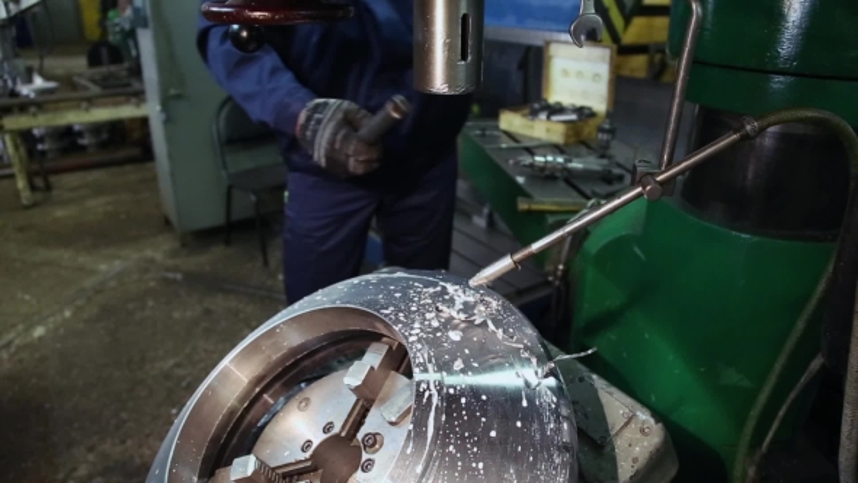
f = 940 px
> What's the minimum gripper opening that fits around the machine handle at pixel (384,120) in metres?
0.04 m
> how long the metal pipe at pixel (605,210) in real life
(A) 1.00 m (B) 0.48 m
(B)
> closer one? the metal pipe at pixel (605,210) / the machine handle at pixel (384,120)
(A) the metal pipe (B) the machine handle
(A)
